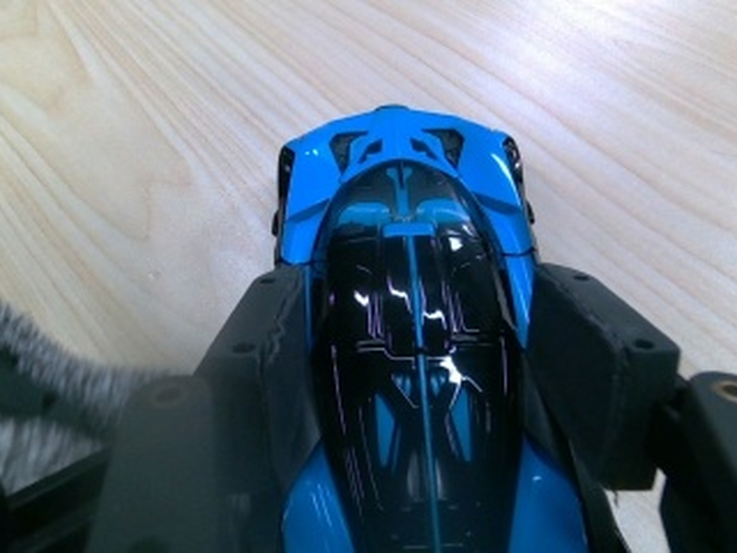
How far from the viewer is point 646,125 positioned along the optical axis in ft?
0.55

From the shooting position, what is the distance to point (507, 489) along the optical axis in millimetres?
77

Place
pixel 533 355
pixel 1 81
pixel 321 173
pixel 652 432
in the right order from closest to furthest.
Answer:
1. pixel 652 432
2. pixel 533 355
3. pixel 321 173
4. pixel 1 81

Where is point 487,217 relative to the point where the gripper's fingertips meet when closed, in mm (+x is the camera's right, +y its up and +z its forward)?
(18, 20, 5)

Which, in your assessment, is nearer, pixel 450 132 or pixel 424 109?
pixel 450 132

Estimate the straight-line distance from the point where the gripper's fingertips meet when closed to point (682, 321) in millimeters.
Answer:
76

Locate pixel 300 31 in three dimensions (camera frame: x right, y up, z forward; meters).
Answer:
(-0.028, 0.102, 0.207)

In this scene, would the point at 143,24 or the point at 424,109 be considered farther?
the point at 143,24

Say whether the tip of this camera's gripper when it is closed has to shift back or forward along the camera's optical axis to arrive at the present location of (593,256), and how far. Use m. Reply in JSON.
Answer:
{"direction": "forward", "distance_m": 0.031}

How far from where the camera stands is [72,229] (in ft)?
0.53

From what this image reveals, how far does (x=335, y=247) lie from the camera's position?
0.10m

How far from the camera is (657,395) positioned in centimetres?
6.6

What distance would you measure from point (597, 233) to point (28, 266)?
0.17 meters

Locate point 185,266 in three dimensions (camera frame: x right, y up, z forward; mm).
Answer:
(-55, 3, 151)

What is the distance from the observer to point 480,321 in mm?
86

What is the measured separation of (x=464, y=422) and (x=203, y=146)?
140 millimetres

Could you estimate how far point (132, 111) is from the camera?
0.19m

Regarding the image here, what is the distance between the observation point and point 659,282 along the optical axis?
0.14 metres

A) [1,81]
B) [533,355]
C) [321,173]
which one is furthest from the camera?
[1,81]

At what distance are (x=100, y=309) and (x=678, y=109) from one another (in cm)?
19.8

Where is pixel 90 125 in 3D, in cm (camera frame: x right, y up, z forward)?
(-10.3, 5.6, 18.6)

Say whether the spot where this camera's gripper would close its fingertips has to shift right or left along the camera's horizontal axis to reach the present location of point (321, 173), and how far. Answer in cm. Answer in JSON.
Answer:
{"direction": "left", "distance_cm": 2.3}

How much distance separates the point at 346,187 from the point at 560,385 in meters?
0.07

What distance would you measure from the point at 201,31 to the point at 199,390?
0.20 m

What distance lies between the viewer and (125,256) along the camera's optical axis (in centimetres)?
15.4

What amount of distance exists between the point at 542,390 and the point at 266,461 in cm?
4.7

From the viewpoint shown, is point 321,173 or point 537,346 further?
point 321,173
